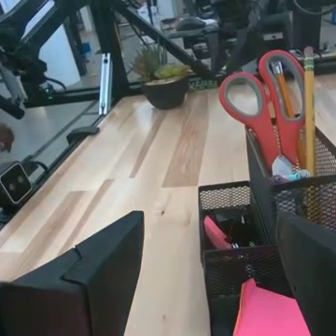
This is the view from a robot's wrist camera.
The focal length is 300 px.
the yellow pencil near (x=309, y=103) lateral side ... right
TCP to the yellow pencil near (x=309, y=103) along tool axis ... 15 cm
